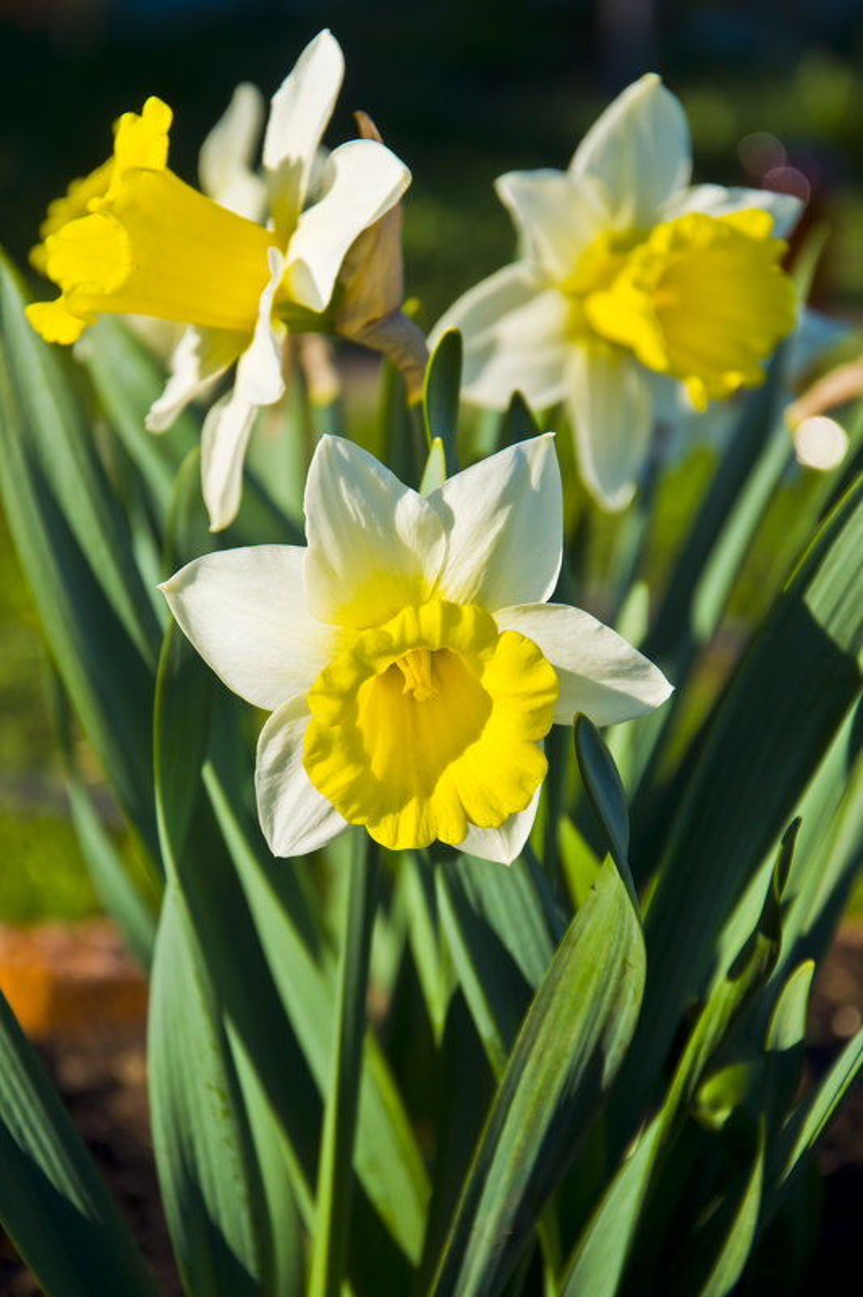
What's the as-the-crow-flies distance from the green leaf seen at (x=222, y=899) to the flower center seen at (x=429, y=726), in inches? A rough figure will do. around 3 inches
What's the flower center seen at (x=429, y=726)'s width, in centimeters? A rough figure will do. around 4 centimeters
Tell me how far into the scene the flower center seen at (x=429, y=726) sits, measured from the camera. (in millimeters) around 357 millimeters
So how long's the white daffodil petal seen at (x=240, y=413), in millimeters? around 50 millimeters
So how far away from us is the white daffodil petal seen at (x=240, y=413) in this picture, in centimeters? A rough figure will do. around 38 centimeters
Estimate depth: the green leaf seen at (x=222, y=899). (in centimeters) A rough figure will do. around 41 centimeters
